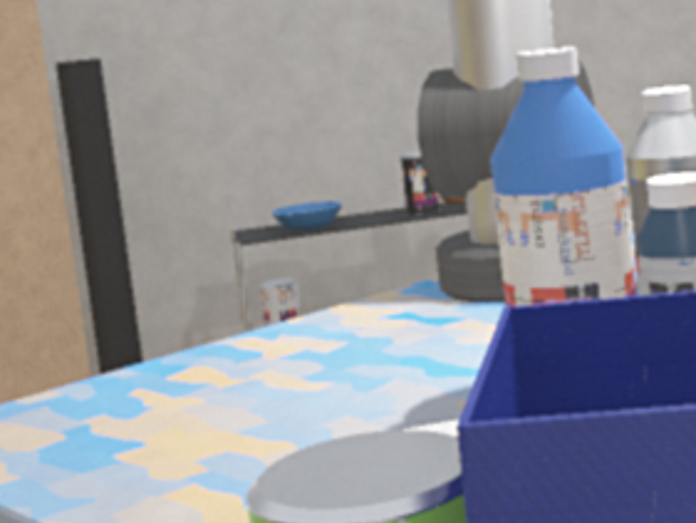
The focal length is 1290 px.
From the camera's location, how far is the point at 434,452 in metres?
0.474

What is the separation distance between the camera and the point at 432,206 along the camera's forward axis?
2565 mm

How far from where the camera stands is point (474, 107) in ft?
2.778

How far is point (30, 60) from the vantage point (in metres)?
2.362

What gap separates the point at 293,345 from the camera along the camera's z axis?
81.4 cm

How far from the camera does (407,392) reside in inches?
26.72

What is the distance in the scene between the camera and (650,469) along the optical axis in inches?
14.52

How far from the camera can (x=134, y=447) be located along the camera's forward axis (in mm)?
655
